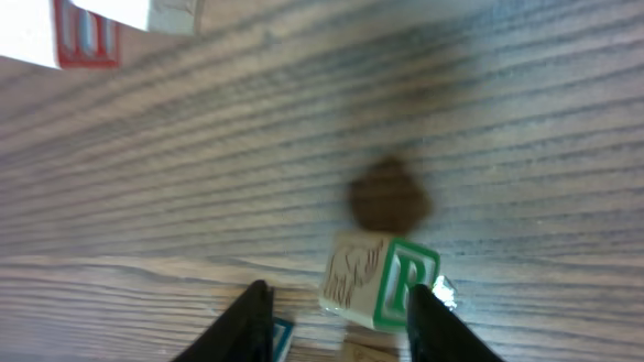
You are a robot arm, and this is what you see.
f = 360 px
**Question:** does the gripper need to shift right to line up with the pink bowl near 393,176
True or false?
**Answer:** Not found

